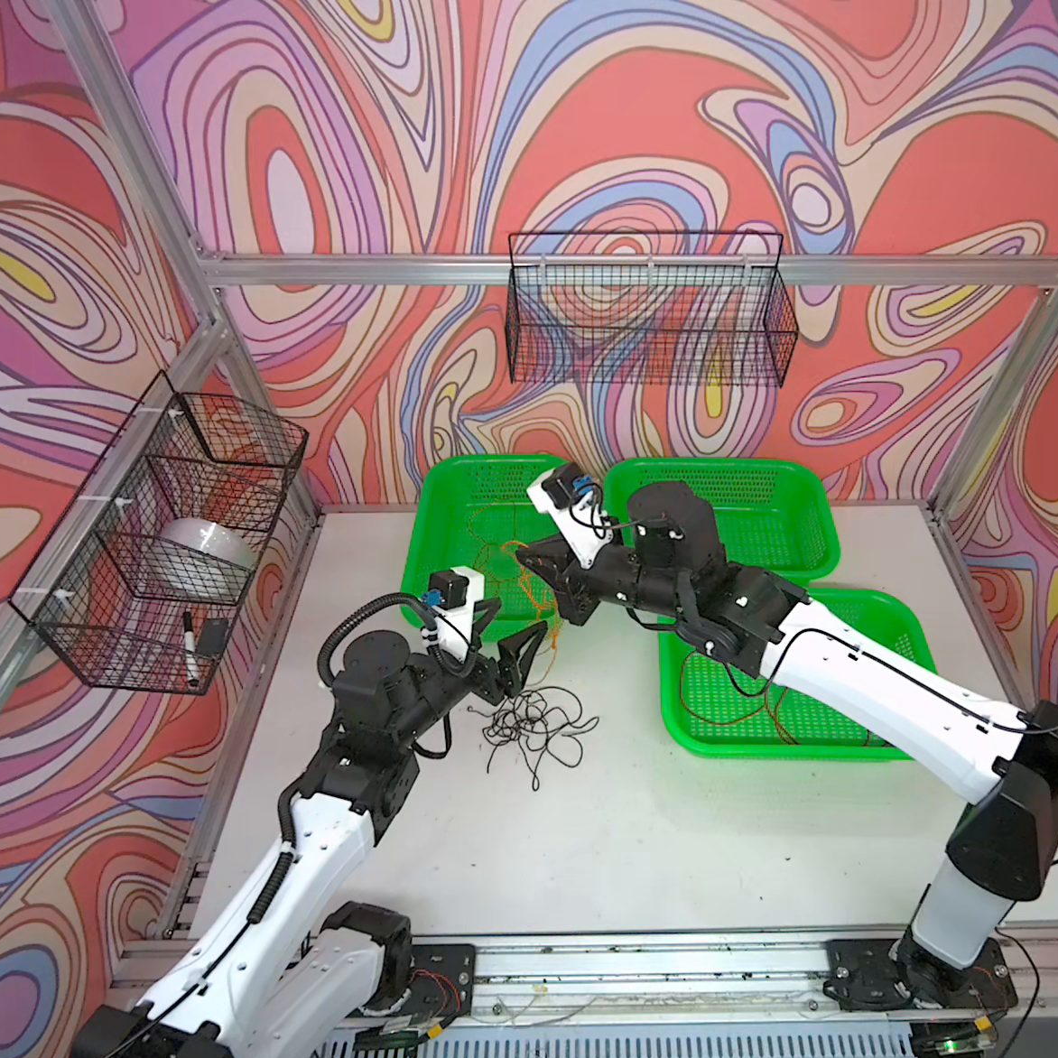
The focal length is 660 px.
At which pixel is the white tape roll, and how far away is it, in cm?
(217, 555), 71.5 cm
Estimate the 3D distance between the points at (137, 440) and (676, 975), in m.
0.878
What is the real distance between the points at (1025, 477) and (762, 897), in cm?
77.9
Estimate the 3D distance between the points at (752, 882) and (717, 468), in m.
0.681
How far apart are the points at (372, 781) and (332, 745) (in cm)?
6.8
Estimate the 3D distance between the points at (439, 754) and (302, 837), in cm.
16.4
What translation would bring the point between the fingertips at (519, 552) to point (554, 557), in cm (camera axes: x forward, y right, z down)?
-6.1, 4.1, 0.7
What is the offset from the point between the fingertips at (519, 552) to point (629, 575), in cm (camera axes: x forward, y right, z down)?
-9.5, 11.2, 2.4
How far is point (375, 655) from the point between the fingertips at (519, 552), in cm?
18.9
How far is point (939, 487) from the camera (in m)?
1.270
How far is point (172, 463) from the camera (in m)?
0.753
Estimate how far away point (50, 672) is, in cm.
67.2
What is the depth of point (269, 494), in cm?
80.7
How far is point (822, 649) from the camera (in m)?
0.508
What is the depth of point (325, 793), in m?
0.550
